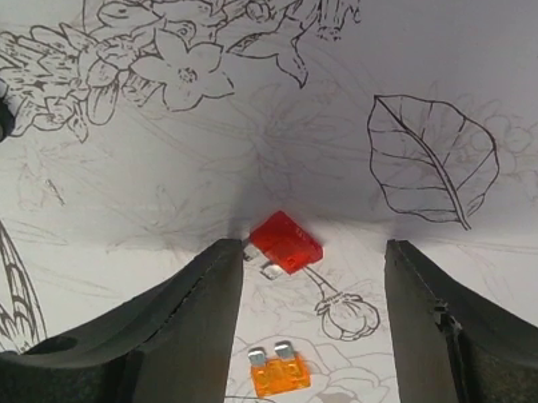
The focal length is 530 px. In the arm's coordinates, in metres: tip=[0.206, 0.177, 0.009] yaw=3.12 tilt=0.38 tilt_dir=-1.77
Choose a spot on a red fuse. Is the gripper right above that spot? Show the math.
Red fuse: pixel (281, 239)
Spot straight below the gripper: (301, 250)
Gap right in the picture ≈ -0.006 m
Gap up in the picture ≈ 0.004 m
Picture right, in the arm's axes = (cos(yaw), sin(yaw)) = (cos(3.12), sin(3.12)) = (-1.000, 0.022)
Picture up, in the arm's axes = (-sin(yaw), cos(yaw)) = (-0.022, -1.000)
Move = gap right × picture right + gap up × picture up = -0.006 × (-1.000, 0.022) + 0.004 × (-0.022, -1.000) = (0.006, -0.004) m
Goal = tip + move = (0.206, 0.177) + (0.006, -0.004) = (0.212, 0.173) m
Distance to move = √(0.006² + (-0.004)²) = 0.007 m
Lined up (within 0.02 m)? 0.007 < 0.02, so yes
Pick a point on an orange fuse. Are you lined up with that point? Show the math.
Orange fuse: pixel (283, 372)
Spot straight below the gripper: (301, 250)
Gap right in the picture ≈ -0.008 m
Gap up in the picture ≈ -0.052 m
Picture right, in the arm's axes = (cos(yaw), sin(yaw)) = (cos(3.12), sin(3.12)) = (-1.000, 0.022)
Picture up, in the arm's axes = (-sin(yaw), cos(yaw)) = (-0.022, -1.000)
Move = gap right × picture right + gap up × picture up = -0.008 × (-1.000, 0.022) + (-0.052) × (-0.022, -1.000) = (0.009, 0.052) m
Goal = tip + move = (0.206, 0.177) + (0.009, 0.052) = (0.215, 0.229) m
Distance to move = √(0.009² + 0.052²) = 0.053 m
Lined up (within 0.02 m)? 0.053 ≥ 0.02, so no
